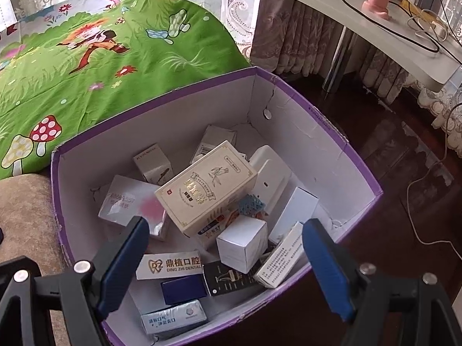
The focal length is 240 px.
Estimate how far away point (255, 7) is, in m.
0.883
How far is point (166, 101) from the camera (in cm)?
28.6
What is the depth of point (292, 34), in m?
0.961
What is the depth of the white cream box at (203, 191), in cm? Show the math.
Real span ~ 9.4 cm
Opposite edges: (170, 216), (245, 160)
Span in pixels = sqrt((245 - 170)**2 + (216 - 160)**2) = 94 px
Distance = focal length * real span / span in pixels = 240 * 9.4 / 94 = 24.0 cm
